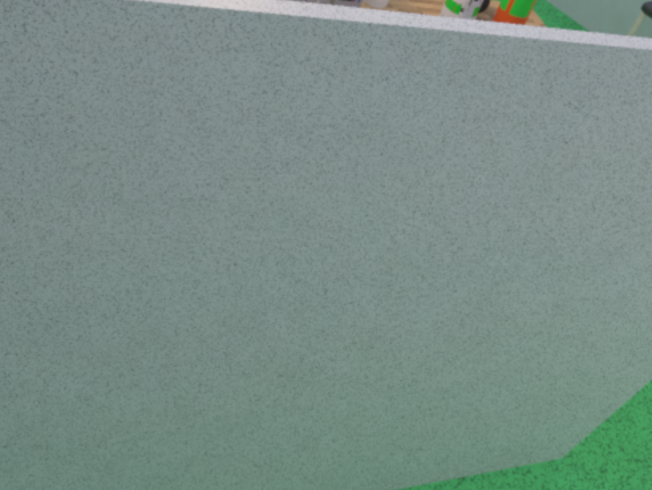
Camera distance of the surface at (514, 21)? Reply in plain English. Roughly 128 centimetres.
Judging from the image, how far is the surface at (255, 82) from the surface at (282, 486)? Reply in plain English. About 93 centimetres apart.
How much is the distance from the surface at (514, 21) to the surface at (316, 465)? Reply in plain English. About 98 centimetres apart.
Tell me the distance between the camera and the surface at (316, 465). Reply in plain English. 116 centimetres or so.
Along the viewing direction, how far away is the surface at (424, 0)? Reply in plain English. I'd say 139 centimetres.
